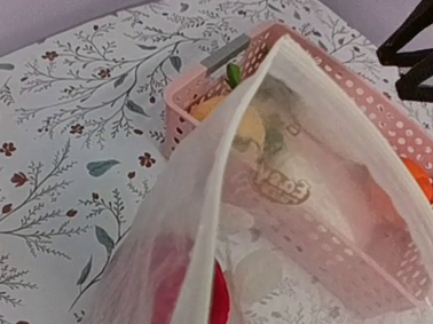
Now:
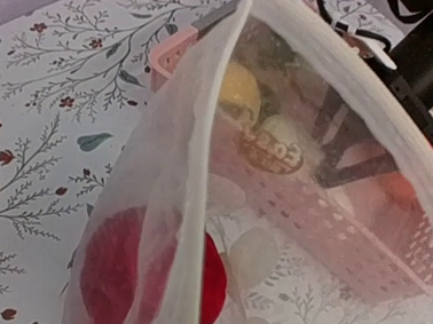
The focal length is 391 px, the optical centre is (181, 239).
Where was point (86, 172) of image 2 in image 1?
[95, 196]
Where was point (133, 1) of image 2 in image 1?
[139, 33]
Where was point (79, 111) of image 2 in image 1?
[88, 138]
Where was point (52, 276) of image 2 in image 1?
[62, 292]
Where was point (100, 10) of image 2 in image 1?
[108, 41]
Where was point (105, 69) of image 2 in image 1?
[113, 98]
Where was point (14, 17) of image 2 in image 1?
[26, 44]
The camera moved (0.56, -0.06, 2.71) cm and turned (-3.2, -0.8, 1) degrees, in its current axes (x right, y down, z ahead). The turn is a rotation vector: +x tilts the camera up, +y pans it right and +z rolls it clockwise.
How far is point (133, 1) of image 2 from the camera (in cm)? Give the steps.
Match in image 1: (139, 33)
Lens distortion: too large to triangulate
Estimated depth ≈ 41.9 cm
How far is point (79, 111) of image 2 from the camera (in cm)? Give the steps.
Match in image 1: (88, 138)
Lens distortion: too large to triangulate
Estimated depth ≈ 34.8 cm
